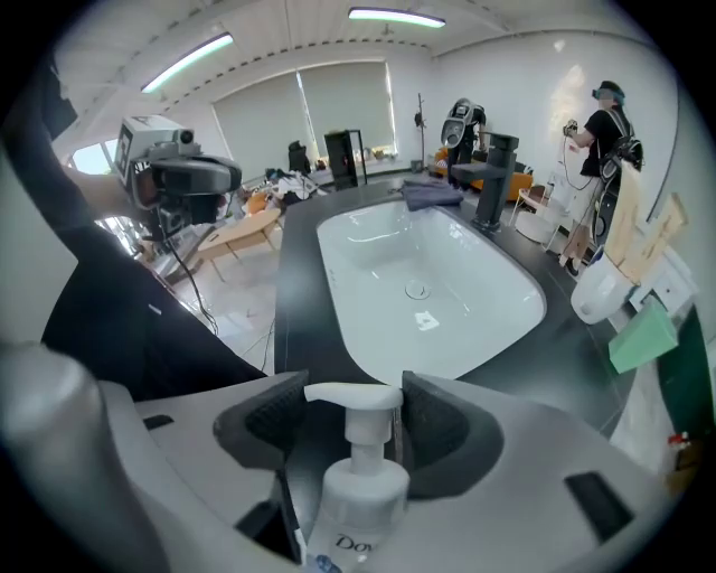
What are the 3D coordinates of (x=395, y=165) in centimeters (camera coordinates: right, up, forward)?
(83.9, 275.2, 322.6)

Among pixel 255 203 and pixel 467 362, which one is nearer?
pixel 467 362

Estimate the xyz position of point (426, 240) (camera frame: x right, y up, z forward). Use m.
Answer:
(0.178, 0.125, 0.409)

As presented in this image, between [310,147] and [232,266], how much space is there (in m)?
2.802

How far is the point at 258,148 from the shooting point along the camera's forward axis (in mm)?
2491

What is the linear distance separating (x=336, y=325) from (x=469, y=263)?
0.932 ft

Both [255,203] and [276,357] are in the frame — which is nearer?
[276,357]

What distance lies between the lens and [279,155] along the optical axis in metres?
2.683

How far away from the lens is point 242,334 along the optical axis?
3.686ft

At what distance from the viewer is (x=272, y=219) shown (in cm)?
138.4

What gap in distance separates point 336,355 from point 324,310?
0.062 m

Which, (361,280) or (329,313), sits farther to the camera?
(361,280)

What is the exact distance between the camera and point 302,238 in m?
0.347

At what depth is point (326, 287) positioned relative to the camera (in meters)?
0.237

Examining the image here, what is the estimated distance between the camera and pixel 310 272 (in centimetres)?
26.4

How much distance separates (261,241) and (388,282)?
4.620ft

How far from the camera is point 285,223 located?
42.9cm

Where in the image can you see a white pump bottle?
(358, 492)
